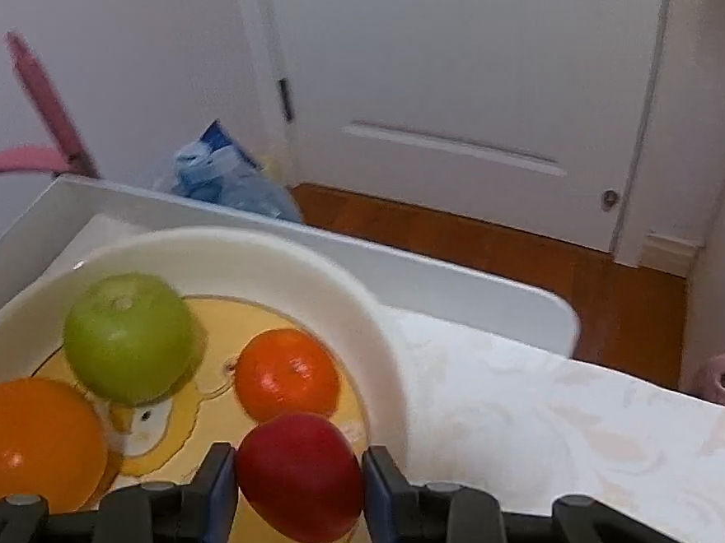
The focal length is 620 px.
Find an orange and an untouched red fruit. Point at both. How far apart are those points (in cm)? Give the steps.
Orange: at (32, 434), depth ≈ 19.9 cm
Untouched red fruit: at (297, 471), depth ≈ 13.2 cm
Gap across the image ≈ 9.2 cm
Depth gap = 19.9 − 13.2 = 6.7 cm
Total distance = √(gap across the image² + depth gap²) = √(9.2² + 6.7²) = 11.4 cm
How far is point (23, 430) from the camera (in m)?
0.198
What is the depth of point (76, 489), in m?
0.203
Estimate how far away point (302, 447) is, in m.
0.135
